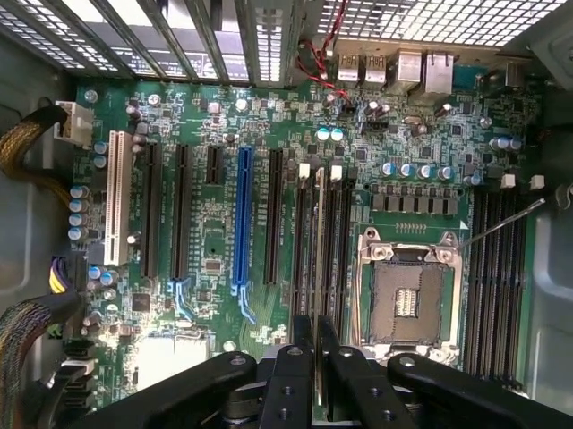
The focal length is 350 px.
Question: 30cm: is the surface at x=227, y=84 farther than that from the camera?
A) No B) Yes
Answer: A

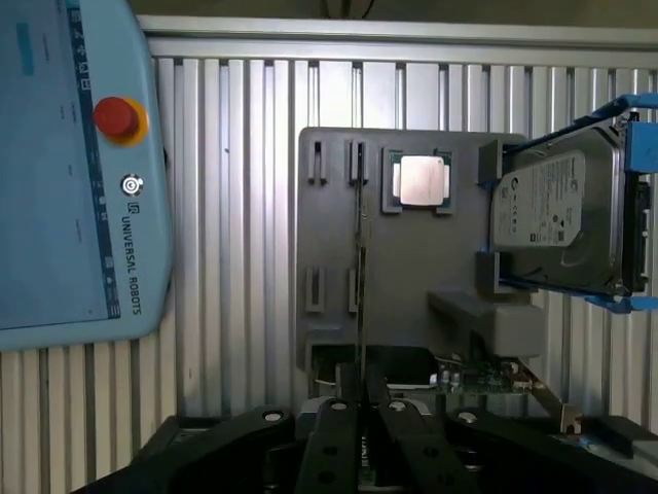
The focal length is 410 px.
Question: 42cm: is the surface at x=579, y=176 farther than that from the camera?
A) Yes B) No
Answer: B

